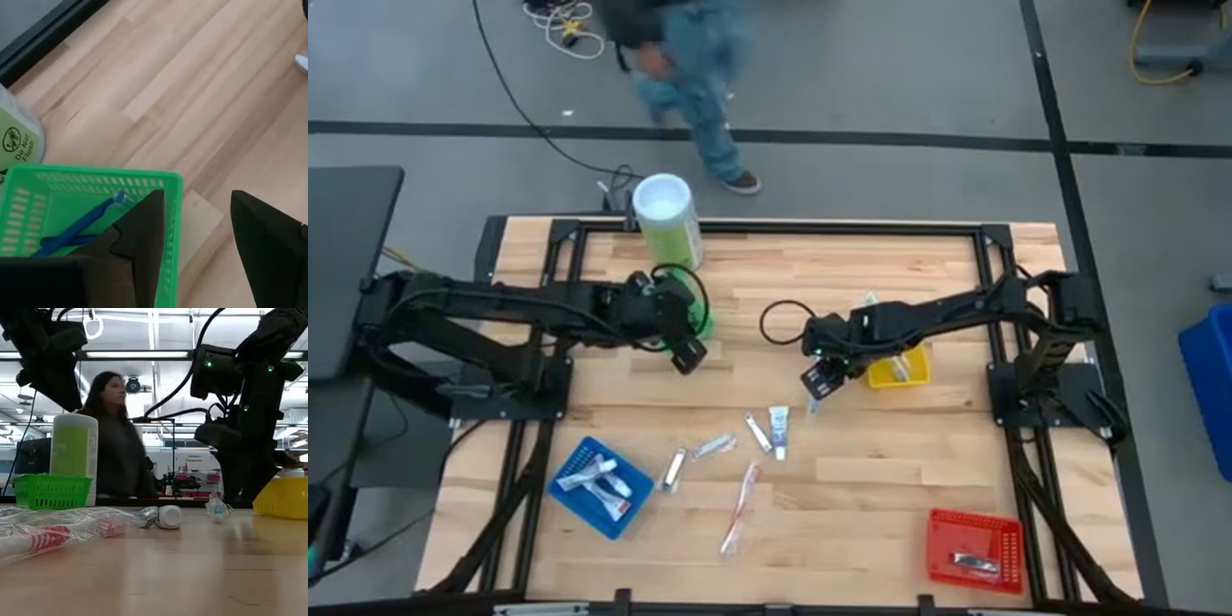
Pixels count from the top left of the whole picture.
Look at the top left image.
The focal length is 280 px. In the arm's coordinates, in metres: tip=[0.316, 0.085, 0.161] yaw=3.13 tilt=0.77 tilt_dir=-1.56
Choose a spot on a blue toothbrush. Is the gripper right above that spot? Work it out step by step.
Blue toothbrush: at (82, 227)
Going straight down, the gripper lands at: (190, 247)
Offset right in the picture ≈ -0.097 m
Offset up in the picture ≈ 0.016 m
Picture right, in the arm's axes = (cos(yaw), sin(yaw)) = (cos(3.13), sin(3.13)) = (-1.000, 0.012)
Picture up, in the arm's axes = (-sin(yaw), cos(yaw)) = (-0.012, -1.000)
Move = offset right · picture right + offset up · picture up = -0.097 · (-1.000, 0.012) + 0.016 · (-0.012, -1.000) = (0.097, -0.017) m
Goal = tip + move = (0.316, 0.085) + (0.097, -0.017) = (0.413, 0.068) m
Length of the move = √(0.097² + (-0.017)²) = 0.098 m
Lined up (within 0.02 m)? 0.098 ≥ 0.02, so no
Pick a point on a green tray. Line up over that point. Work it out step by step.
Green tray: at (82, 183)
Going straight down, the gripper lands at: (190, 247)
Offset right in the picture ≈ -0.098 m
Offset up in the picture ≈ 0.054 m
Picture right, in the arm's axes = (cos(yaw), sin(yaw)) = (cos(3.13), sin(3.13)) = (-1.000, 0.012)
Picture up, in the arm's axes = (-sin(yaw), cos(yaw)) = (-0.012, -1.000)
Move = offset right · picture right + offset up · picture up = -0.098 · (-1.000, 0.012) + 0.054 · (-0.012, -1.000) = (0.097, -0.055) m
Goal = tip + move = (0.316, 0.085) + (0.097, -0.055) = (0.413, 0.030) m
Length of the move = √(0.097² + (-0.055)²) = 0.112 m
Lined up before moving (within 0.02 m)? 0.112 ≥ 0.02, so no
